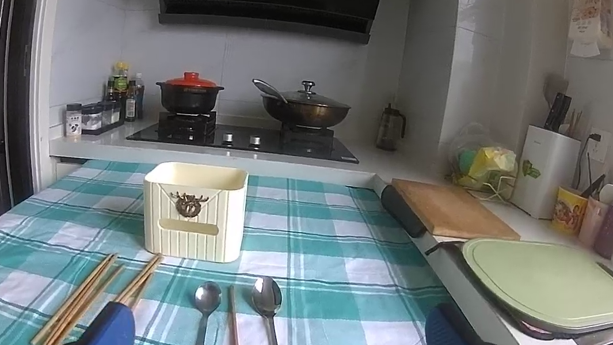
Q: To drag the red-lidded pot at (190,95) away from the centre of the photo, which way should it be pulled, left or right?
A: Left
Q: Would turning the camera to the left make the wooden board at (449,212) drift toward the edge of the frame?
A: Yes
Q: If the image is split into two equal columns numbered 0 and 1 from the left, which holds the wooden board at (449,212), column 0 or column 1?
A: Column 1
